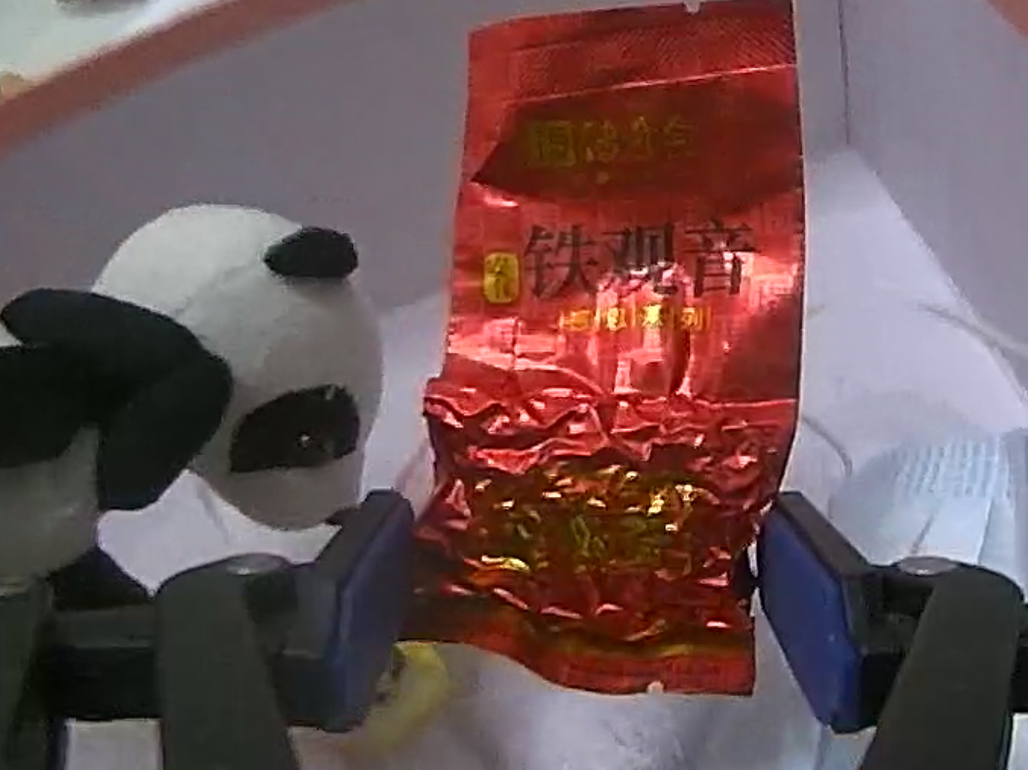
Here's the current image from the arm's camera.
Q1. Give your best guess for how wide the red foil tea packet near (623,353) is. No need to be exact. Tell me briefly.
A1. Probably around 5 centimeters.

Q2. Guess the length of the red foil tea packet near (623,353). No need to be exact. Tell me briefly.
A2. 9 centimeters.

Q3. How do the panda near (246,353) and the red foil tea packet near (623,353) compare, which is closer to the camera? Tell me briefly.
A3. The red foil tea packet, I think.

